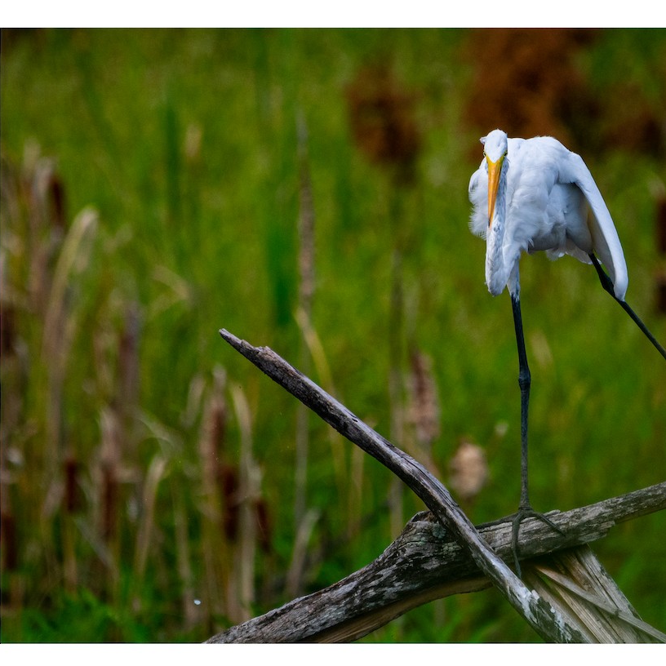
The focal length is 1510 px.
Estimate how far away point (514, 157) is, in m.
1.956
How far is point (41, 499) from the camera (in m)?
2.991
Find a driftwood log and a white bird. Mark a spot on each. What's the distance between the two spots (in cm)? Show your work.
Driftwood log: at (477, 549), depth ~ 198.1 cm
White bird: at (559, 227), depth ~ 199.8 cm
Offset in the image plane ~ 43.7 cm
Depth offset = 199.8 - 198.1 = 1.7 cm
Distance = sqrt(offset in the image plane**2 + depth offset**2) = sqrt(43.7**2 + 1.7**2) = 43.7 cm
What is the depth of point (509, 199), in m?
1.939
